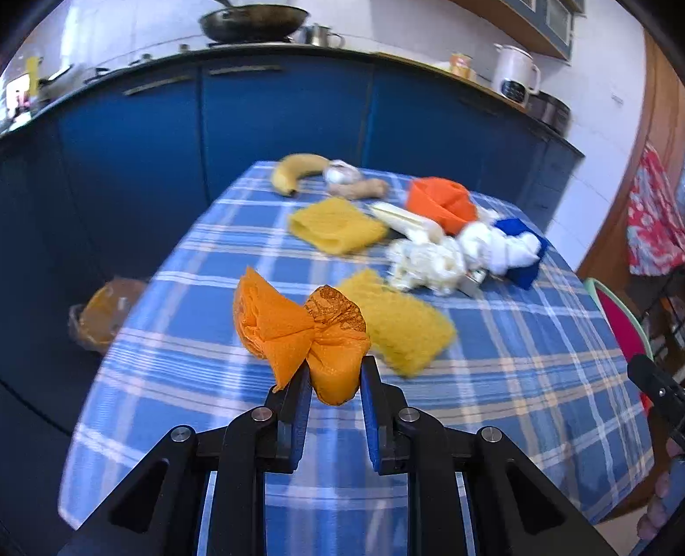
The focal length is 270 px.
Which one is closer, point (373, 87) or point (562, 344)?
point (562, 344)

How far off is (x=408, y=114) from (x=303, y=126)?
27.5cm

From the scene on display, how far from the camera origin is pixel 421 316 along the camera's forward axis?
0.614 ft

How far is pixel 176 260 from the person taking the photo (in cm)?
22.1

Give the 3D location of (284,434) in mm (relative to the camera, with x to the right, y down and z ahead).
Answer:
(-16, 44, 66)

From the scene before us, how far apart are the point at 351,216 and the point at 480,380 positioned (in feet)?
0.670

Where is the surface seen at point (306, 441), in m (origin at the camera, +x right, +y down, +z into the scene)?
(-0.019, 0.088, 0.125)

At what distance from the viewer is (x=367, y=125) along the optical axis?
587 millimetres

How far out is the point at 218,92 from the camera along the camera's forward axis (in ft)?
1.376

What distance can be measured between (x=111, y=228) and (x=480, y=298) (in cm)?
77.8

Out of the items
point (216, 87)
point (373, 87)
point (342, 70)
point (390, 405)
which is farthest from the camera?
point (373, 87)

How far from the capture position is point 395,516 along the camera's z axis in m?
0.096

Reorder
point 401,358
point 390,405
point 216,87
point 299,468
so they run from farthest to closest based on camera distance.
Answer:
point 216,87 > point 401,358 > point 299,468 > point 390,405

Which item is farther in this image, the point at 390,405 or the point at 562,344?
the point at 562,344

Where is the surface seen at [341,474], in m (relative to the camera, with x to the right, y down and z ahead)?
(0.000, 0.101, 0.113)

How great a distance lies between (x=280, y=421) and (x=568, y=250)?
5.417 feet

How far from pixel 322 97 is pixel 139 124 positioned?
1.349 ft

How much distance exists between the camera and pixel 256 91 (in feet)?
1.474

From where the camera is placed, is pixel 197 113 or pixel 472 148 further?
pixel 472 148

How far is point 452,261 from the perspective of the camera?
0.202m

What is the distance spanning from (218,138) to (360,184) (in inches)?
14.54

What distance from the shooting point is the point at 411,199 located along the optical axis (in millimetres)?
286

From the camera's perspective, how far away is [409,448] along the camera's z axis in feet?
0.210
